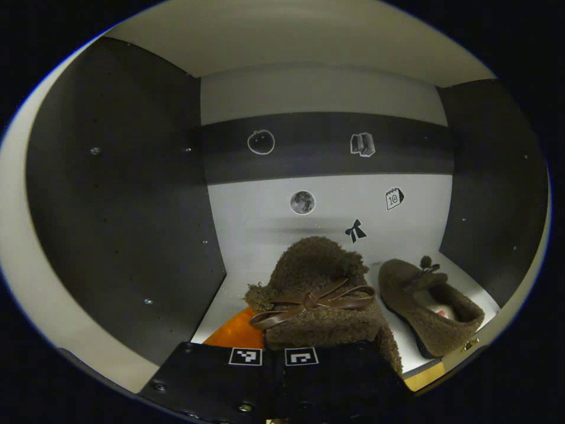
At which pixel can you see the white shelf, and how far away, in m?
[262, 248], 0.322 m

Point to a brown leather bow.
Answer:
(318, 295)

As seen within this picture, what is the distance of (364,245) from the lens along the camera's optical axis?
31.9 centimetres

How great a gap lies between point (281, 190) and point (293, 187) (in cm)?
1.9

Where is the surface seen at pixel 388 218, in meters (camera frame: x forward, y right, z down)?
(0.304, 0.193, 0.013)

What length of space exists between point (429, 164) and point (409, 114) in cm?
11.3

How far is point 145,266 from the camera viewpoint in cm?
13.3

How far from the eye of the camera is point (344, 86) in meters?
0.237

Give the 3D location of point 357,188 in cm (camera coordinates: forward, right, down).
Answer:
(29.0, 12.4, -4.4)

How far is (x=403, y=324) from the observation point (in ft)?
0.558

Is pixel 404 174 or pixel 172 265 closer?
pixel 172 265

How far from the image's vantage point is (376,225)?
1.011 ft

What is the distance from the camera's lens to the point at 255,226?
311mm

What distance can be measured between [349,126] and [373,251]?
0.835 feet

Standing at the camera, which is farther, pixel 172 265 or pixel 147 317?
pixel 172 265

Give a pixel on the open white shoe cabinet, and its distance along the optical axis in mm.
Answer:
(321, 94), 244 mm

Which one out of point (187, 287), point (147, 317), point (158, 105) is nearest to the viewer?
point (147, 317)

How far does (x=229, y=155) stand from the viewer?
27.6 centimetres

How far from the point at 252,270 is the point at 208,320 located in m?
0.141

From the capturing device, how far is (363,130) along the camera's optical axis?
10.27 inches
